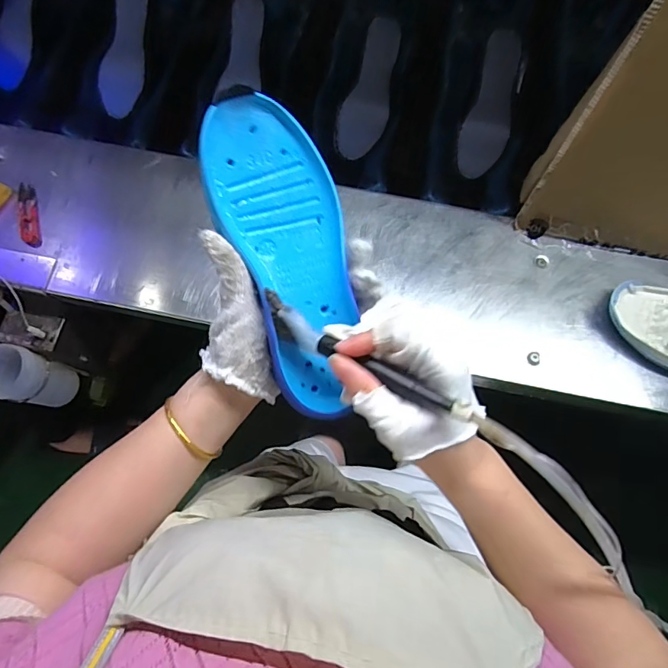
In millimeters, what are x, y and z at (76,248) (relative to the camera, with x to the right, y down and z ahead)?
(-359, -119, 631)

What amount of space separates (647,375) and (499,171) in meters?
0.37

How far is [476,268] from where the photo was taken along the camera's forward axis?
2.008 ft

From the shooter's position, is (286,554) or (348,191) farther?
(348,191)

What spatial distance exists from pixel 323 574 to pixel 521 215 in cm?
54.1

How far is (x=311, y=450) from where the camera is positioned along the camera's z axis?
75.0 centimetres

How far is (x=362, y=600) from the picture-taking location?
23.1 cm

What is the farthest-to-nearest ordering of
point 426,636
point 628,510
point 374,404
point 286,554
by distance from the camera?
point 628,510
point 374,404
point 286,554
point 426,636

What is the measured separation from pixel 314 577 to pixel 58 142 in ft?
2.35

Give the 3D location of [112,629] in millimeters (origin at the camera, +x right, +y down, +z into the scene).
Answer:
(-106, 142, 217)

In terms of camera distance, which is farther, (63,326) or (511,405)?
(511,405)

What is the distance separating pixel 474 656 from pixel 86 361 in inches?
27.43

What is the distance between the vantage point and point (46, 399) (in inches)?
26.51

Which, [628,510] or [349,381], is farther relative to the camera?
[628,510]

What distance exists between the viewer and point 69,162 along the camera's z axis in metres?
0.66

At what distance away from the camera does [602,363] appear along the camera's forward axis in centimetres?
57.0

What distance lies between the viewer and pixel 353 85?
0.71 m

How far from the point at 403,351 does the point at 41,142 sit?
68.1cm

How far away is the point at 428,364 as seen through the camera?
0.28 metres

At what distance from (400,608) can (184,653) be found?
106 millimetres

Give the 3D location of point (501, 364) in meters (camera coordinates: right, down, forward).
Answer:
(0.212, 0.039, 0.573)

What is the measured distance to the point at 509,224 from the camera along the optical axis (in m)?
0.64

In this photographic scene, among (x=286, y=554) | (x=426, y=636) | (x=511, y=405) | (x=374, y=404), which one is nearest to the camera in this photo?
(x=426, y=636)
